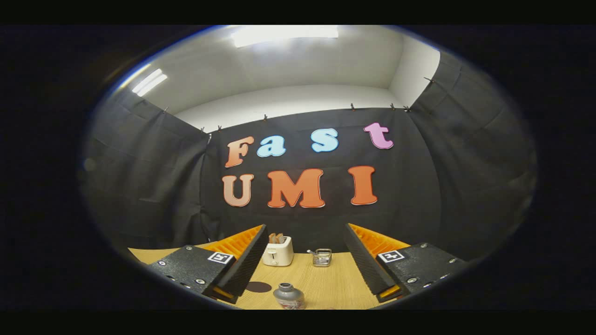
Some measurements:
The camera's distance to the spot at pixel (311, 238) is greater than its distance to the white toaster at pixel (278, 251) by 252 mm.
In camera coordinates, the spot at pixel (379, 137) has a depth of 898 mm.
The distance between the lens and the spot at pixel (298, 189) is 934 mm.
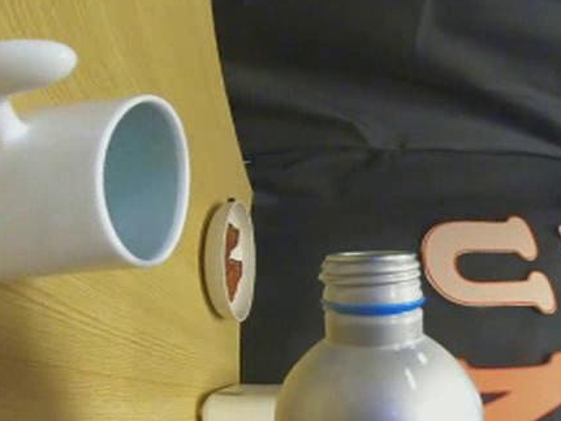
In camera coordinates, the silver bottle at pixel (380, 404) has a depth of 91 mm.
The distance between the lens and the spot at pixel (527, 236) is 803 mm.
